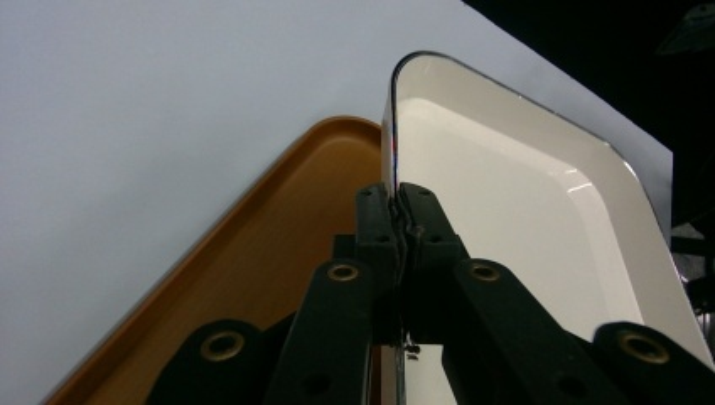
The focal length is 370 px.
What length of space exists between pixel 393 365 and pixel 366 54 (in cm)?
24.4

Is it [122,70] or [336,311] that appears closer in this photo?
[336,311]

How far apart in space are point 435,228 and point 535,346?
0.109 ft

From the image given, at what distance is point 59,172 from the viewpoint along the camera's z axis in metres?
0.17

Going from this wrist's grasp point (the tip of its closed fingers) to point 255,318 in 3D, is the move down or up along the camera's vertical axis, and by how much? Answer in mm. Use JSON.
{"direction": "down", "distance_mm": 44}

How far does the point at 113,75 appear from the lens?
0.20 metres

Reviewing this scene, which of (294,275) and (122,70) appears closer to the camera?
(294,275)

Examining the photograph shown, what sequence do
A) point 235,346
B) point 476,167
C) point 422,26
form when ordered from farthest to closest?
point 422,26
point 476,167
point 235,346

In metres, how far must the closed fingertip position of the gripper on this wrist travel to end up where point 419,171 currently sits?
0.05

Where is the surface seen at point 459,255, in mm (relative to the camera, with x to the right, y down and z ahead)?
(21, 11, 77)

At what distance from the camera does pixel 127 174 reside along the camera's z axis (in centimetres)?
17.6

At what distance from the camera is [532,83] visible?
33.0 centimetres

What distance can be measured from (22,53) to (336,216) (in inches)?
7.15

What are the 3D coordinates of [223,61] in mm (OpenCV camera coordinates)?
(-83, -88, 227)

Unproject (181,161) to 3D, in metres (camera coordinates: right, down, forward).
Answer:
(-0.091, -0.022, 0.188)

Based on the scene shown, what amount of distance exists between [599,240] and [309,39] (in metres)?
0.22

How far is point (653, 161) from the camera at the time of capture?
337 mm

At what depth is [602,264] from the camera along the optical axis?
0.18m

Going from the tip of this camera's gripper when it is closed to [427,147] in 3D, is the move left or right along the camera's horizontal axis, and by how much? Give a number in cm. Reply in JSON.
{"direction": "right", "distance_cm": 2.1}

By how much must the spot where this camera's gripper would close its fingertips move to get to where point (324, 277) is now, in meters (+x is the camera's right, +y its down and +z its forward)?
(-0.016, 0.007, -0.044)

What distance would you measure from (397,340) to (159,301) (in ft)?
0.37

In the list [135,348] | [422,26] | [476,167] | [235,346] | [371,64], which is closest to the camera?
[235,346]

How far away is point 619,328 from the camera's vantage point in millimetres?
57

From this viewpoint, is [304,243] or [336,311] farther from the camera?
[304,243]

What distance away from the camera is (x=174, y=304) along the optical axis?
154 mm

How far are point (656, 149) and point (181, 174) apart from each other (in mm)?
414

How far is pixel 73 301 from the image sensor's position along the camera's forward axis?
14.6 centimetres
